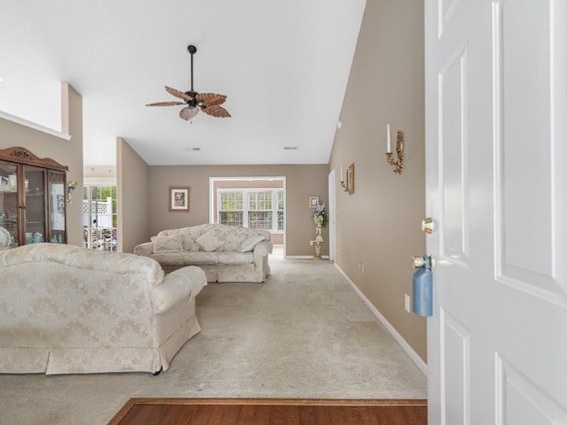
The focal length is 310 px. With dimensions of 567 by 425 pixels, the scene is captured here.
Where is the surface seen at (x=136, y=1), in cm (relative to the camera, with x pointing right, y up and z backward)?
(-161, 231, -347)

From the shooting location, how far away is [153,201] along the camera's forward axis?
7983 millimetres

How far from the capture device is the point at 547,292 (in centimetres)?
51

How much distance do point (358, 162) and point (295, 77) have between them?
1787mm

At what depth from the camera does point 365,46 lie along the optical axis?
3.70 metres

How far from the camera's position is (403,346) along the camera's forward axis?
2436 millimetres

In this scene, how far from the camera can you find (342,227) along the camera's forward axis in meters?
5.51

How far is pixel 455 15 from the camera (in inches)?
33.4

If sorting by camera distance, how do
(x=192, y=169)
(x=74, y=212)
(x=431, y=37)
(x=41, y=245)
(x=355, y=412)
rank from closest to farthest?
(x=431, y=37) → (x=355, y=412) → (x=41, y=245) → (x=74, y=212) → (x=192, y=169)

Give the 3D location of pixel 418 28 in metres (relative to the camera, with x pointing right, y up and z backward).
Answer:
(0.93, 1.27, -2.15)

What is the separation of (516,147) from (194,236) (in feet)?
17.4

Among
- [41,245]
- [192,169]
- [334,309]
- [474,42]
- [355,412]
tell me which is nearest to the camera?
[474,42]

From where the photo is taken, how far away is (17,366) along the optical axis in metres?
2.12

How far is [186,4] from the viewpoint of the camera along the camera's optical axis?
3538 millimetres

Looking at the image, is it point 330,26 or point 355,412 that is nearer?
point 355,412

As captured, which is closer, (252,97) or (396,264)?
(396,264)

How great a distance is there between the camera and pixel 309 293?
4.26 metres

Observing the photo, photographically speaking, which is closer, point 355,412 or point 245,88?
point 355,412

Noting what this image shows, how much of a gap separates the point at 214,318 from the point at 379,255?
1791 millimetres

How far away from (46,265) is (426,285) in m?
2.17

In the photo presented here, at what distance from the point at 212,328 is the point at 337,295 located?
1805 mm

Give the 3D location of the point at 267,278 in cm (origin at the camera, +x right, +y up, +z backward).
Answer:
(-27, -111, -531)

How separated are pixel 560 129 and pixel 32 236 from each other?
497 centimetres
